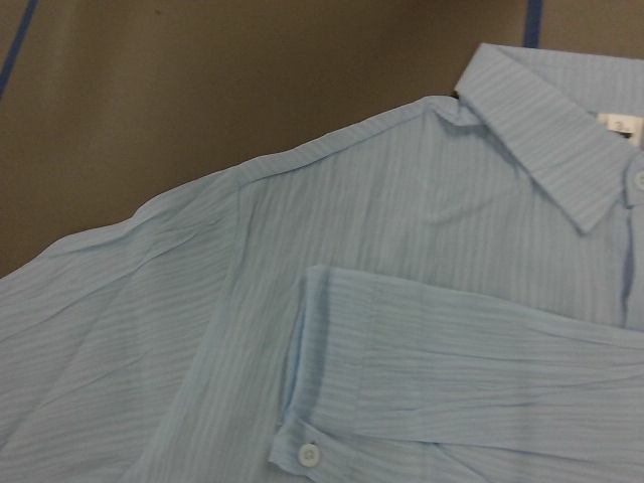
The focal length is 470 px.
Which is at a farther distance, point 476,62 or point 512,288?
point 476,62

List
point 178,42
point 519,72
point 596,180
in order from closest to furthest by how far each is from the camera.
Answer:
point 596,180 → point 519,72 → point 178,42

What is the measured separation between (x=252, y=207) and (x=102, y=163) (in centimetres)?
12.3

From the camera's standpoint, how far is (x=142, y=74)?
352 mm

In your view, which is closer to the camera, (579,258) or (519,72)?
(579,258)

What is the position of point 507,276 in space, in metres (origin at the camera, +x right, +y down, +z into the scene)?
(0.107, 0.021, 0.270)

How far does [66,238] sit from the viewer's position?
32.5 cm

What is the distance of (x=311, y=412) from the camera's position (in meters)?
0.268

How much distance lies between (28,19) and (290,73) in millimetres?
240

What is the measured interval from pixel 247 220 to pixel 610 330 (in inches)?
8.72

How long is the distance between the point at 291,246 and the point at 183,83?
0.153m

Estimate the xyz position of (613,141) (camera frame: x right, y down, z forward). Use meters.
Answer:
(0.173, -0.059, 0.277)

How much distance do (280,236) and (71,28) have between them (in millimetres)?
257

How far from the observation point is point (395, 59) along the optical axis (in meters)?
0.319

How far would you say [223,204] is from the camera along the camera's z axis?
312 millimetres

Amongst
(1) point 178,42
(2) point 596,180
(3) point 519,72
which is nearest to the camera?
(2) point 596,180

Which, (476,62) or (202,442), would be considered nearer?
(202,442)

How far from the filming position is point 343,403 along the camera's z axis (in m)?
0.267

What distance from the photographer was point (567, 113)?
285 millimetres

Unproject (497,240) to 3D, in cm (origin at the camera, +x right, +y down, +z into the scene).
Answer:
(10.3, 0.1, 27.5)

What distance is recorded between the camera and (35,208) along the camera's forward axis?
0.338 metres

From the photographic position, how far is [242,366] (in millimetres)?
282

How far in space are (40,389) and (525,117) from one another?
0.353 m
